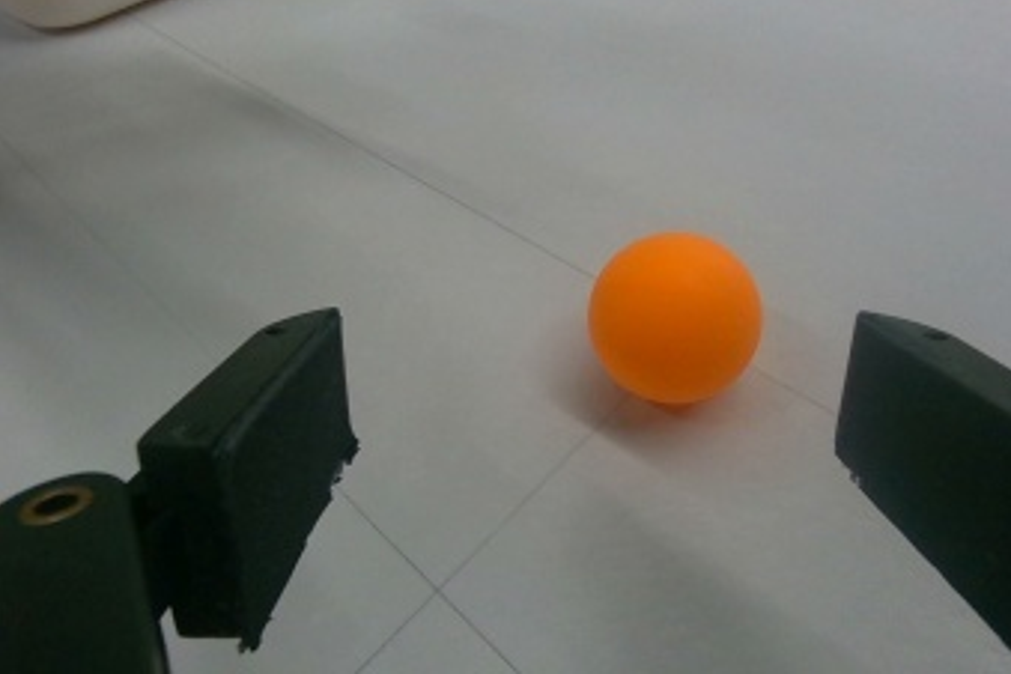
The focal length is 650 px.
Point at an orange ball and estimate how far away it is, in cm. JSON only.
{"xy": [675, 302], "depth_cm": 13.7}
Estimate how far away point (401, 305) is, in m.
0.193
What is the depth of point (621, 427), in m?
0.160
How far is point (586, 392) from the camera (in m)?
0.168
